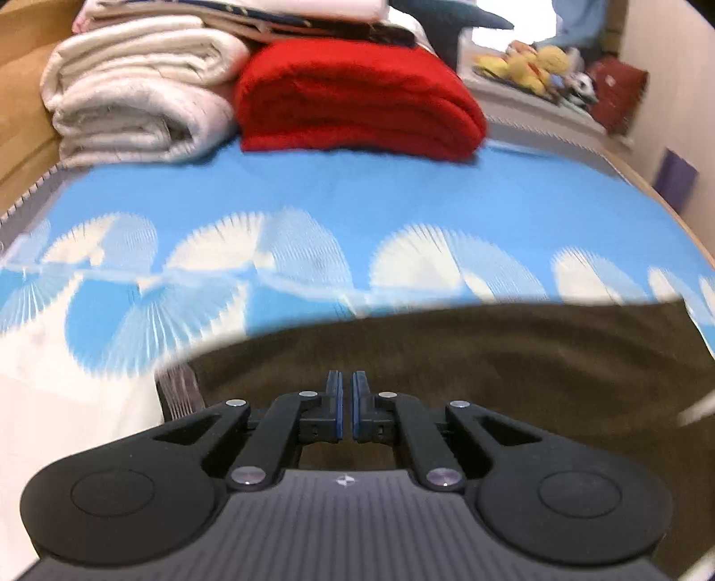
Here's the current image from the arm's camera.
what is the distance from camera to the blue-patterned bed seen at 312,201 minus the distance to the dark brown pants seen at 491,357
22.0 centimeters.
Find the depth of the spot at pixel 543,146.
94.0 centimeters.
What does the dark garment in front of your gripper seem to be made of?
Fabric.
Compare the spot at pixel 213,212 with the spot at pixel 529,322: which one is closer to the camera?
The spot at pixel 529,322.
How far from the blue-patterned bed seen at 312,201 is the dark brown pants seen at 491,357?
39.4 centimeters.
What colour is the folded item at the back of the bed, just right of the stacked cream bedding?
Bright red.
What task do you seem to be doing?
I seem to be handling or folding a dark garment laid out on a bed.
